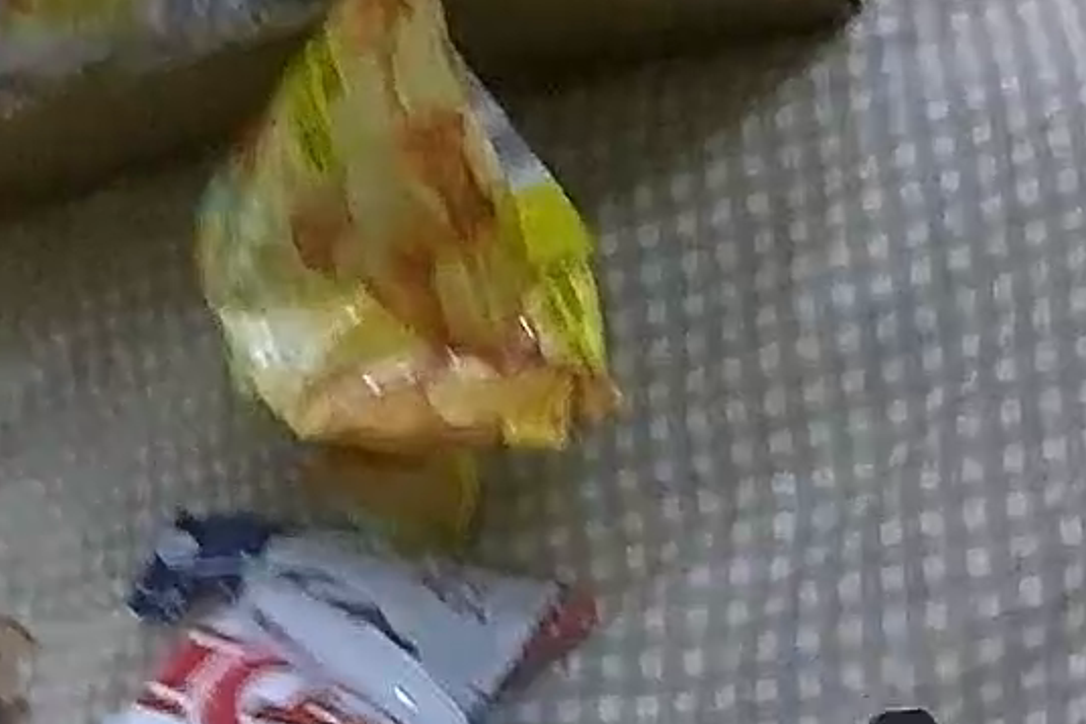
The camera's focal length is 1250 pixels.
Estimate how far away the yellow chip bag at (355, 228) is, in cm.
19.4
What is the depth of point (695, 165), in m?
0.228
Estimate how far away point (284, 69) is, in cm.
22.3
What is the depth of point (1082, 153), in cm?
18.9
